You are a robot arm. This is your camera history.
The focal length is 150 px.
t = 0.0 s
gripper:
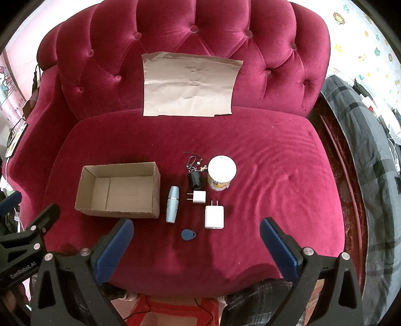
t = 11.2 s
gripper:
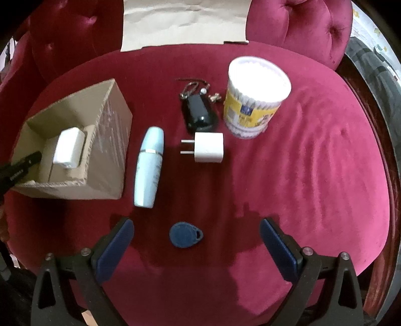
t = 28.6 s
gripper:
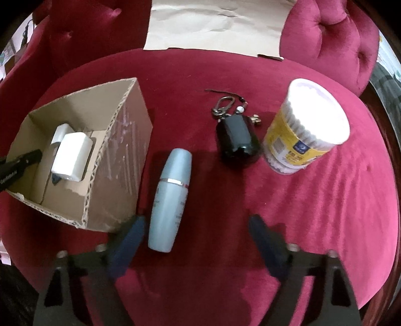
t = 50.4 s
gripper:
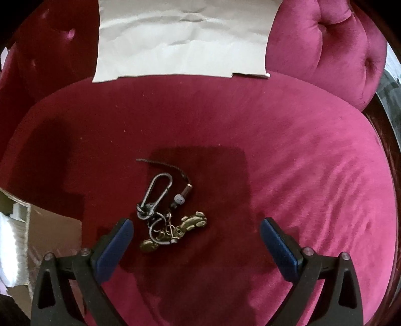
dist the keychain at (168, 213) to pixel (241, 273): 8 centimeters
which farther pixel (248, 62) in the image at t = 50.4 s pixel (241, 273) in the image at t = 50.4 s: pixel (248, 62) in the image at t = 50.4 s
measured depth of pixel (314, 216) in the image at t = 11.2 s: 15 centimeters
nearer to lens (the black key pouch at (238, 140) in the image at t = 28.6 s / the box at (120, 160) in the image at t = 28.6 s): the box
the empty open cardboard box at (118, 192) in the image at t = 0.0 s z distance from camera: 38 centimeters
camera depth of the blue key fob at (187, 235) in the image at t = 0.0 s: 34 centimeters
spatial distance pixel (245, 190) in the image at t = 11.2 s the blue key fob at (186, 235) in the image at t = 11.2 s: 8 centimeters
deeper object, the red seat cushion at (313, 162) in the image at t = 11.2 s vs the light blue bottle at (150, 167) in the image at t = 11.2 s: the red seat cushion
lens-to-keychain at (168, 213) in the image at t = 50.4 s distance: 12 centimeters
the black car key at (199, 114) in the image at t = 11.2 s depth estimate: 16 centimeters
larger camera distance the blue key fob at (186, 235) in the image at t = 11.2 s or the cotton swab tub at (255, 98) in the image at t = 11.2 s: the blue key fob
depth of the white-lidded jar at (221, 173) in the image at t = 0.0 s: 33 centimeters
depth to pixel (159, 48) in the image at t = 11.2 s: 25 centimeters
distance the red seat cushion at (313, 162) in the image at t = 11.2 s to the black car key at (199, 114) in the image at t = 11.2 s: 17 centimeters
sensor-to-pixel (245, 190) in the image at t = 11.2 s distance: 16 centimeters
